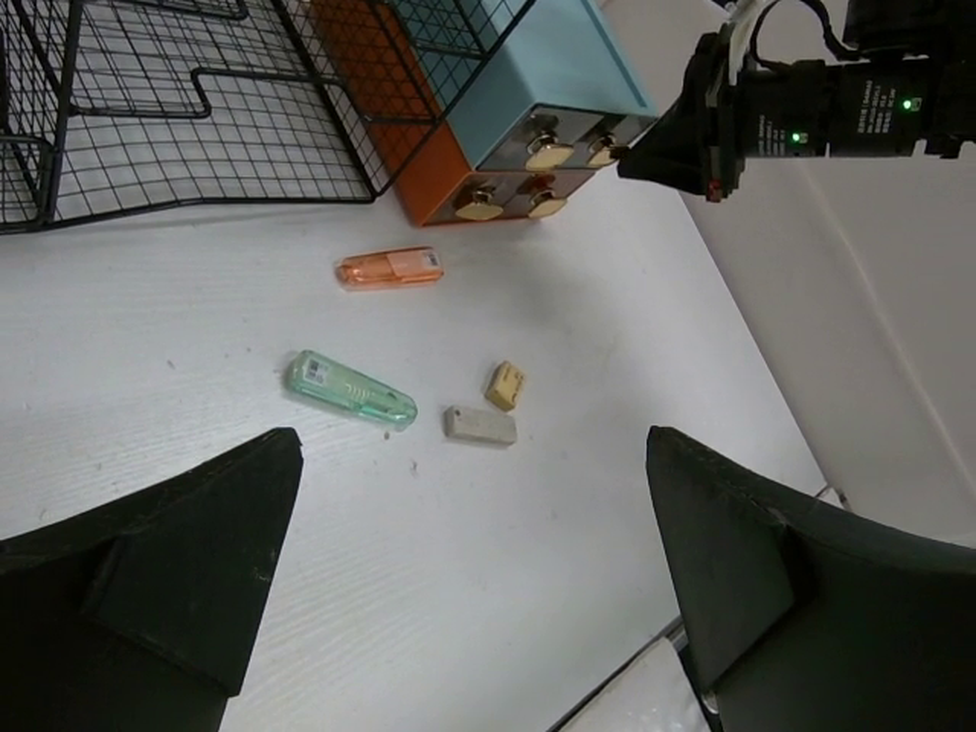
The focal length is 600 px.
Q: Do you need to move left to be aligned with the orange highlighter? Reply YES or NO.
A: YES
